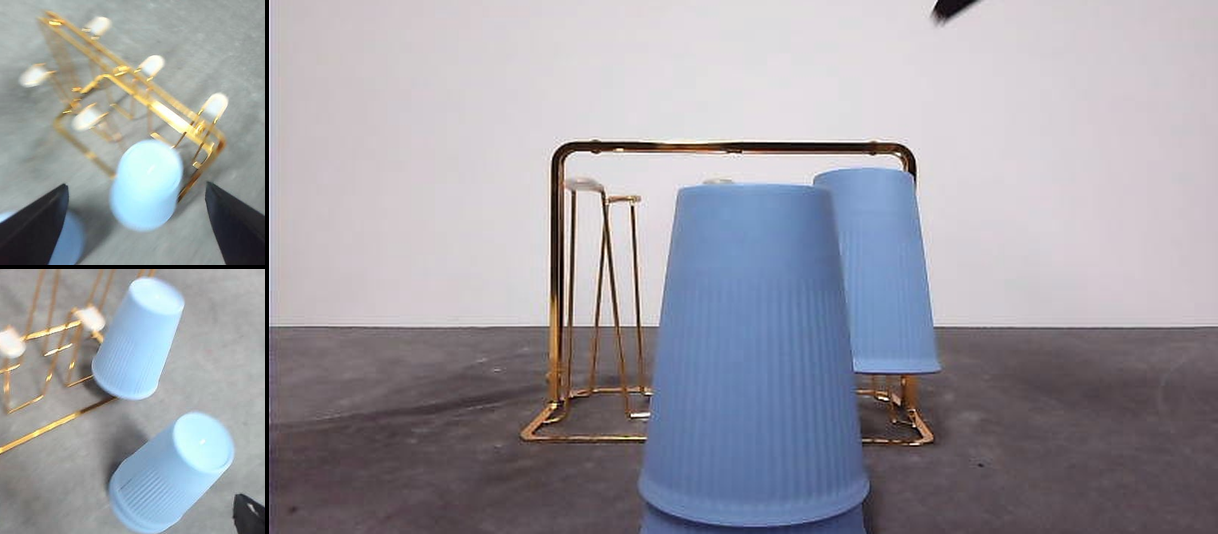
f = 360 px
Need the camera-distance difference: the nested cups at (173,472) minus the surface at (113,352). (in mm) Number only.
-99

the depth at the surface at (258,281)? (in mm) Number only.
799

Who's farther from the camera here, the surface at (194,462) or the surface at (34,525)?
surface at (34,525)

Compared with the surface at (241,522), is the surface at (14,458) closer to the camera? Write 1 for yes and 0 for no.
0

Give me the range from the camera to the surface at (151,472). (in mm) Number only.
318

